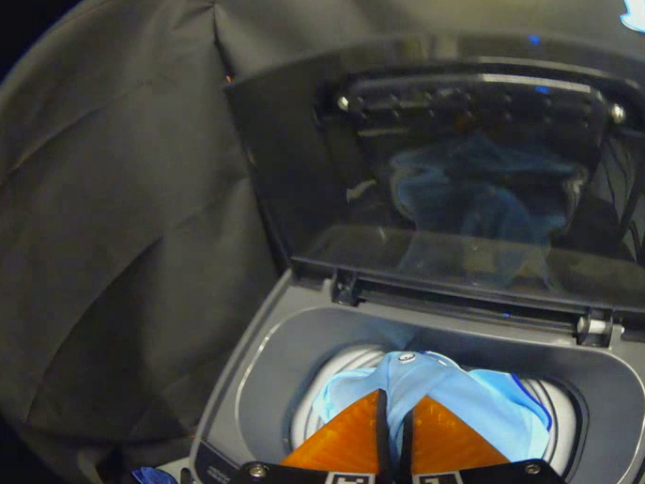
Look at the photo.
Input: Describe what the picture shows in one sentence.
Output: A gripper with orange fingers holds a light blue cloth item over the open tub of a grey top-loading washing machine, with its dark see-through lid raised.
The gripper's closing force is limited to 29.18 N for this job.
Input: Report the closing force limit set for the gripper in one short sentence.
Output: The gripper's closing force limit is 29.18 N.
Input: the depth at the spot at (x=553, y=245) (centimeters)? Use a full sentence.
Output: Along the camera's viewing axis, the spot at (x=553, y=245) is 16 centimeters out.
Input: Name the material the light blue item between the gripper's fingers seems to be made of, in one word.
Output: Fabric
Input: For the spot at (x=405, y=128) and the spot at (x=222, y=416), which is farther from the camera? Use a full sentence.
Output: Comparing how far the spot at (x=405, y=128) and the spot at (x=222, y=416) are from the camera, the farther is the spot at (x=222, y=416).
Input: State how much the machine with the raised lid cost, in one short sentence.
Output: I can't tell its price from the photo.
